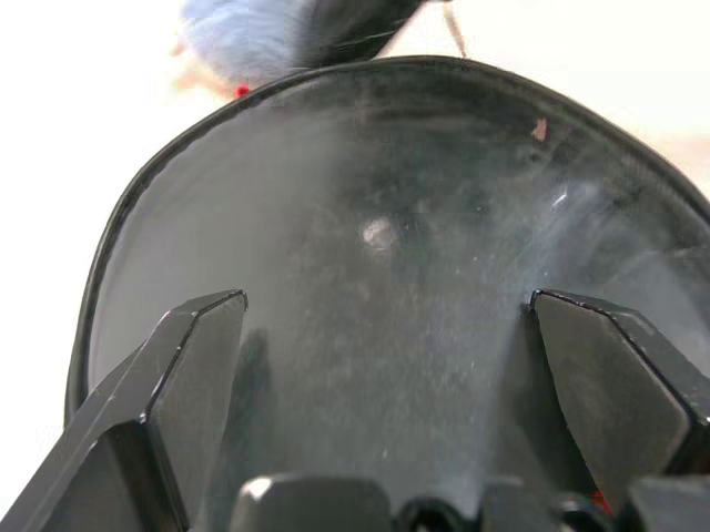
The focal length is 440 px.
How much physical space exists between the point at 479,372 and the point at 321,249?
2.26 inches

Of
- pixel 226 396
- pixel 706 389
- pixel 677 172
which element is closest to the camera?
pixel 706 389

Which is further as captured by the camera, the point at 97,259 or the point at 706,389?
the point at 97,259

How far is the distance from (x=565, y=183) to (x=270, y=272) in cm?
9.7

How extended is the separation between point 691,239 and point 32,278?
7.32 inches

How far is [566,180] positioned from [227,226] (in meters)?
0.110

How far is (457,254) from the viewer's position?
129mm

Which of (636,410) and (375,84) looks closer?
(636,410)

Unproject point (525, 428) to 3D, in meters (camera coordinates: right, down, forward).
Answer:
(0.039, 0.037, 0.099)

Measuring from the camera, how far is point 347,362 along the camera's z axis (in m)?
0.113

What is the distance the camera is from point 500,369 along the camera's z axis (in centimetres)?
10.9

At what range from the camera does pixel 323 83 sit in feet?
0.522

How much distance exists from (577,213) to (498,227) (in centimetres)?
2.5

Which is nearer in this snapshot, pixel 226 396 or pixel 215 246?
pixel 226 396

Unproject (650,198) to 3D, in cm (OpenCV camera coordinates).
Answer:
(9.0, -2.1, 13.1)

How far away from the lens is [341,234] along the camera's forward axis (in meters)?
0.136

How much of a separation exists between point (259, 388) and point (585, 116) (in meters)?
0.135

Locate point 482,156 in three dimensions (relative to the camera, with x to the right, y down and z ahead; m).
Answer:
(0.043, -0.038, 0.149)

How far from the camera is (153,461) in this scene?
0.202 feet

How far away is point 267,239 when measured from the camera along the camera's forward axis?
136 mm

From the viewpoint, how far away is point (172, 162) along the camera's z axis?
152mm

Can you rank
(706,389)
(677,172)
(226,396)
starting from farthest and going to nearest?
(677,172)
(226,396)
(706,389)

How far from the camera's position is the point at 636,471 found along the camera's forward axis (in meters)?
0.069
